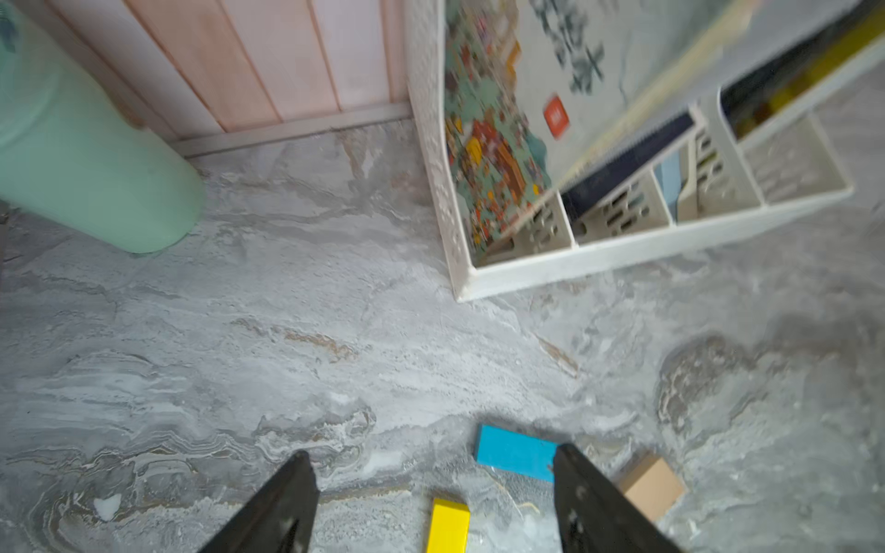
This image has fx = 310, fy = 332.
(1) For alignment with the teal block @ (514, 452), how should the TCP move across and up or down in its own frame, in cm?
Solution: Right 6.8 cm, then down 15.0 cm
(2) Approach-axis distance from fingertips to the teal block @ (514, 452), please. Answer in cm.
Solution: 11.1 cm
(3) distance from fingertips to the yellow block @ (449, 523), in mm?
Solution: 205 mm
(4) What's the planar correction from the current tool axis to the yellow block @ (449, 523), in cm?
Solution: Right 1.2 cm, then down 18.8 cm
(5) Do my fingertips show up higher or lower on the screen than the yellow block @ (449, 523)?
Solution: Higher
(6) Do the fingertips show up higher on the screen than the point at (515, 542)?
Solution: Yes
